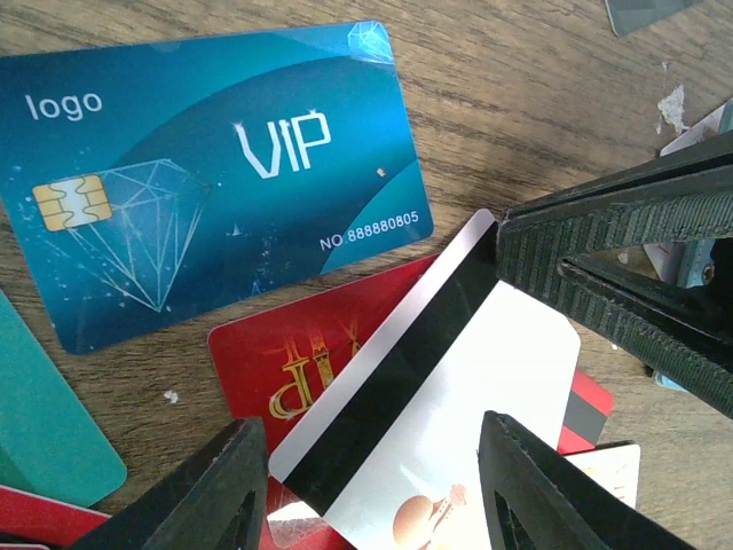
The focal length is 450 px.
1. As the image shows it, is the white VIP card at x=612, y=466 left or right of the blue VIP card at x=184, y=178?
right
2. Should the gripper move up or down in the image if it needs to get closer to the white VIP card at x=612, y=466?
down
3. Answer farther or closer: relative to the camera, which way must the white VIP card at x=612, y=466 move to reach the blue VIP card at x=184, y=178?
closer
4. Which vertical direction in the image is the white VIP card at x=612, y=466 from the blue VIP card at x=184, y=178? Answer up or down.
down
